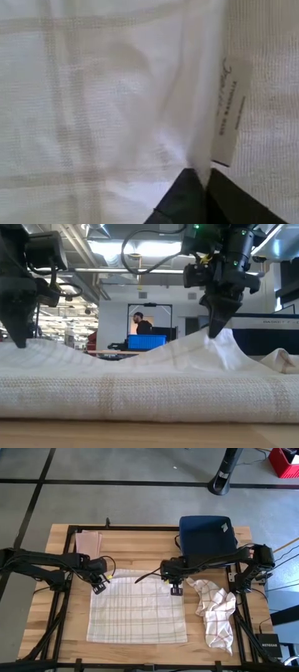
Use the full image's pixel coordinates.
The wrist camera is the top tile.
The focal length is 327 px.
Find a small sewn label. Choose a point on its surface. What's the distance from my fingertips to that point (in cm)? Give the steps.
Where the fingertips would meet: at (199, 187), depth ≈ 10.9 cm
Small sewn label: at (228, 110), depth ≈ 17.3 cm
Ahead = object depth - fingertip depth = 17.3 - 10.9 = 6.4 cm
Right of the fingertips ≈ 2.2 cm
Down from the fingertips ≈ -2.9 cm
Distance = sqrt(ahead^2 + right^2 + down^2) = sqrt(6.4^2 + 2.2^2 + (-2.9)^2) = 7.4 cm
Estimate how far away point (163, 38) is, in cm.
16.8
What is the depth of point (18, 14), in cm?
16.4
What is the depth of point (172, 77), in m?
0.170
